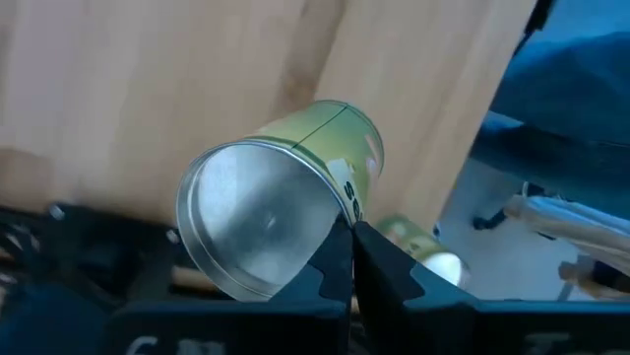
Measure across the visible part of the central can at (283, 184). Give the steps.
Actual span ≈ 11.1 cm
Endpoints: (194, 261), (364, 115)
Span in the image = √((364 - 194)² + (261 - 115)²) = 224 px
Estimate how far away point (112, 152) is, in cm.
32.5
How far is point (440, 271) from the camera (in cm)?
28.1
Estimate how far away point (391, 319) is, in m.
0.064
